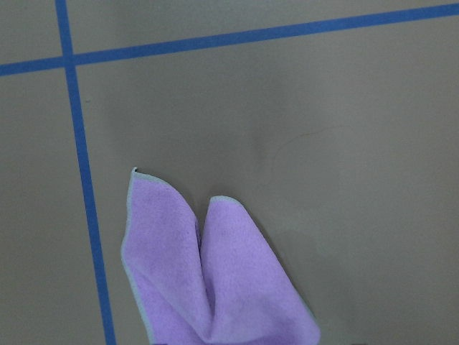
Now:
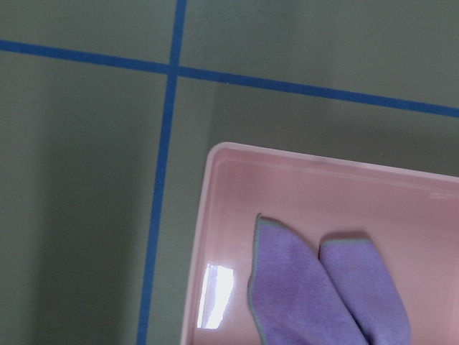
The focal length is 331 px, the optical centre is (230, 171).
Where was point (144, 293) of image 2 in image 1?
out of view
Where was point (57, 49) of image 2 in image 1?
[384, 12]
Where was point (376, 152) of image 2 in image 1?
out of view
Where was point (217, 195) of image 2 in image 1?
out of view
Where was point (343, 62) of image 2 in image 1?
out of view
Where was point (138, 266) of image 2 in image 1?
out of view
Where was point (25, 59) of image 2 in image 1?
[353, 32]
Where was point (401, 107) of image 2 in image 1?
out of view
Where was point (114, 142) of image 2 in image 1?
out of view
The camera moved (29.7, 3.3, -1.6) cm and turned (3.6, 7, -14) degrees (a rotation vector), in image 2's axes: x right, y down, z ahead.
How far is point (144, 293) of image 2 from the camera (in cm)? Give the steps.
Same point in image 1: out of view, so can't triangulate
Depth ≈ 34.1 cm
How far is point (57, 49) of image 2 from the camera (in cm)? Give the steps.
Same point in image 1: (384, 12)
Lens distortion: small
With the camera's turn undone = (384, 12) rotated by (-3.6, -7, 14) degrees = (363, 78)
Disparity in x = 363 - 57 = 306 px
Pixels from centre = 363 - 230 = 133 px
Depth = (focal length * move right - pixels from centre * move ahead) / disparity = (331 * 29.7 - 133 * (-1.6)) / 306 = (9830.7 - (-212.8)) / 306 = 10043.5 / 306 = 32.8 cm
